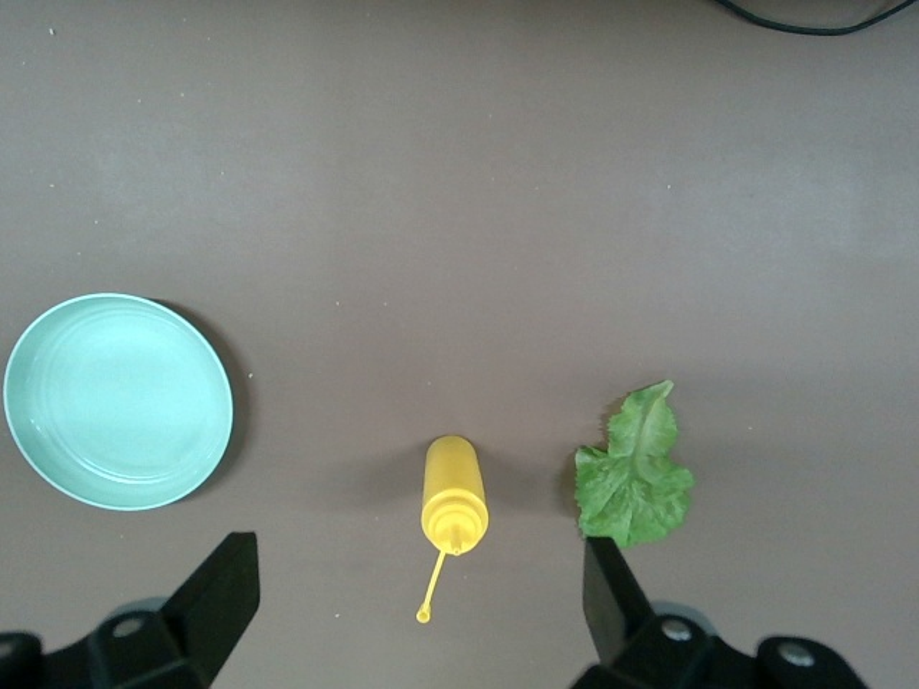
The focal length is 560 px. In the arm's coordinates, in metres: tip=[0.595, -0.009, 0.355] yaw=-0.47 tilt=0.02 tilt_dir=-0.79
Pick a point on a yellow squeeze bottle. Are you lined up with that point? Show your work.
Yellow squeeze bottle: at (454, 513)
Spot straight below the gripper: (438, 363)
Gap right in the picture ≈ 0.011 m
Gap up in the picture ≈ -0.083 m
Picture right, in the arm's axes = (cos(yaw), sin(yaw)) = (cos(-0.47), sin(-0.47)) = (0.892, -0.453)
Picture up, in the arm's axes = (-sin(yaw), cos(yaw)) = (0.453, 0.892)
Move = gap right * picture right + gap up * picture up = 0.011 * (0.892, -0.453) + (-0.083) * (0.453, 0.892) = (-0.028, -0.079) m
Goal = tip + move = (0.595, -0.009) + (-0.028, -0.079) = (0.567, -0.088) m
Length of the move = sqrt((-0.028)^2 + (-0.079)^2) = 0.084 m
Lined up (within 0.02 m)? 0.084 >= 0.02, so no
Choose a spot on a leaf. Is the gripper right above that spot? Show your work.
Leaf: at (629, 488)
Spot straight below the gripper: (438, 363)
Gap right in the picture ≈ 0.181 m
Gap up in the picture ≈ -0.123 m
Picture right, in the arm's axes = (cos(yaw), sin(yaw)) = (cos(-0.47), sin(-0.47)) = (0.892, -0.453)
Picture up, in the arm's axes = (-sin(yaw), cos(yaw)) = (0.453, 0.892)
Move = gap right * picture right + gap up * picture up = 0.181 * (0.892, -0.453) + (-0.123) * (0.453, 0.892) = (0.106, -0.192) m
Goal = tip + move = (0.595, -0.009) + (0.106, -0.192) = (0.701, -0.201) m
Length of the move = sqrt(0.106^2 + (-0.192)^2) = 0.219 m
Lined up (within 0.02 m)? 0.219 >= 0.02, so no
